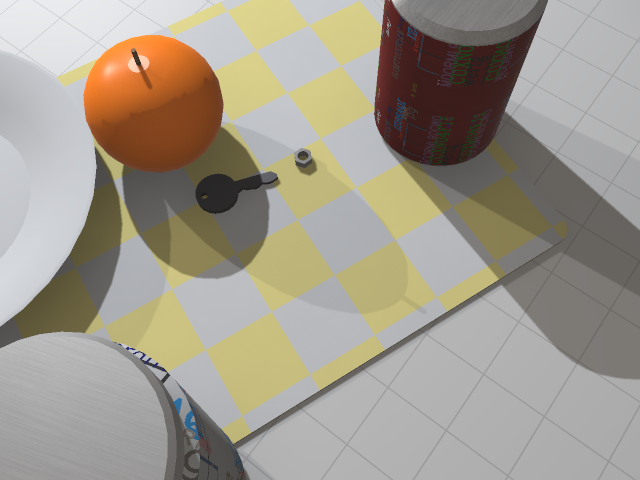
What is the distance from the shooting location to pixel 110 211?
1.238 feet

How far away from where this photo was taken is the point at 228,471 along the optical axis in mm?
256

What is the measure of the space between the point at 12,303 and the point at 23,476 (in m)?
0.175

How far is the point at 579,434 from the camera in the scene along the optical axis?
324 mm

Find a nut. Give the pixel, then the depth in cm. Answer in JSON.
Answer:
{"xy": [300, 154], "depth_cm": 38.9}

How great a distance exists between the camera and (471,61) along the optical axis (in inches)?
11.78

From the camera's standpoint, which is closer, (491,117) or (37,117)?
(491,117)

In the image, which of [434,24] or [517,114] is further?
[517,114]

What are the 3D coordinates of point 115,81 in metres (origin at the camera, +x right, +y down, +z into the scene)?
(-0.102, -0.079, 0.333)

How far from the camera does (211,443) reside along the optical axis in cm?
22.6

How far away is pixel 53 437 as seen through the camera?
0.183 metres

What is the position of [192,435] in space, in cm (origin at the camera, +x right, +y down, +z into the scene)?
(-3.8, 5.9, 20.0)

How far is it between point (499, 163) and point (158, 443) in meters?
0.272

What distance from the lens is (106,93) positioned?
1.096ft

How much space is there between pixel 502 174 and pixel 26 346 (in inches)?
10.95

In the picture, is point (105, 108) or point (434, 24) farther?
point (105, 108)

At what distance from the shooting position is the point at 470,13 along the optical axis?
0.291 meters

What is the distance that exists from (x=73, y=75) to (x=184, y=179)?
0.108 m
